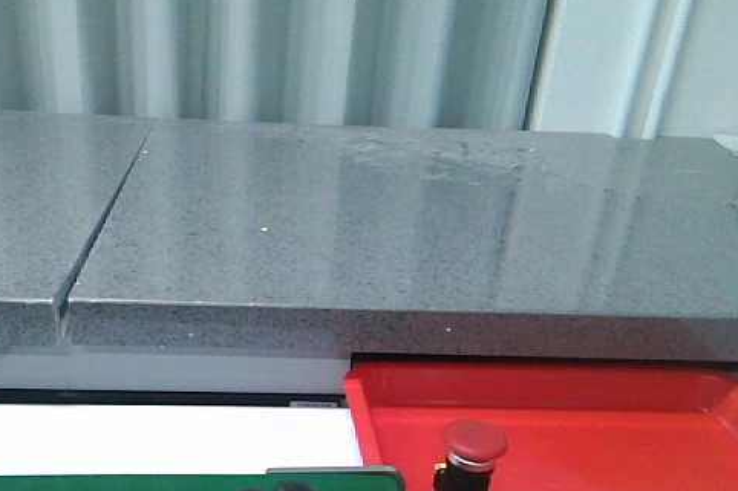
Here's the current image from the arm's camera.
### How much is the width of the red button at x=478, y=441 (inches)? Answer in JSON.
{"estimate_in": 1.4}

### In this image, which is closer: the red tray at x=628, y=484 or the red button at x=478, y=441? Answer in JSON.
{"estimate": "red button"}

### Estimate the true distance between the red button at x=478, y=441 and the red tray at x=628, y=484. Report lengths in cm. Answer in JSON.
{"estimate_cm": 16.3}

